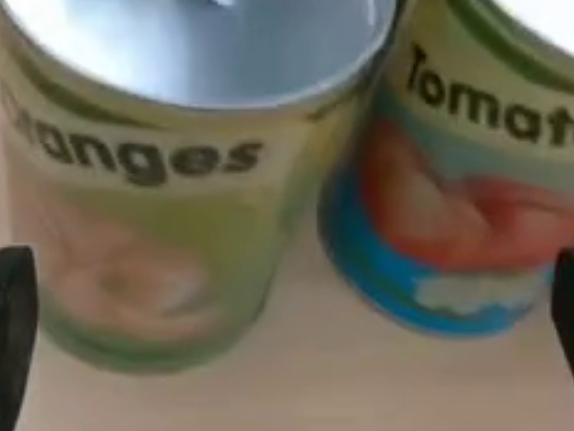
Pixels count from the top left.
Distance from camera to pixel (426, 291): does it exceed 12 cm? Yes
Can you tell how far pixel (186, 239) is from the camera in cm? 14.9
Depth reading at pixel (518, 187) in cm? 16.3
Quick one: depth of pixel (332, 338) in cm? 21.3
